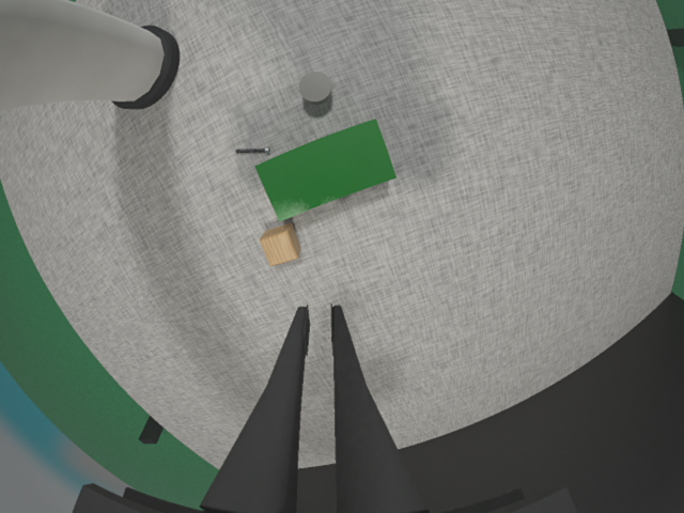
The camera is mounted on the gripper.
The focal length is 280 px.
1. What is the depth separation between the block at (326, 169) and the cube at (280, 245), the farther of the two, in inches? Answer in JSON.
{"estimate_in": 1.4}
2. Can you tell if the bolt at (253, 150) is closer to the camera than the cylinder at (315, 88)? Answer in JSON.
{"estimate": false}
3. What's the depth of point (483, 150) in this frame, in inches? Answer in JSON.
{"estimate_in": 9.6}
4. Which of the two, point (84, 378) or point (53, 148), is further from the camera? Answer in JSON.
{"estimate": "point (84, 378)"}
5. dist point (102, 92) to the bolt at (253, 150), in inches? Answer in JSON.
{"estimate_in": 5.9}
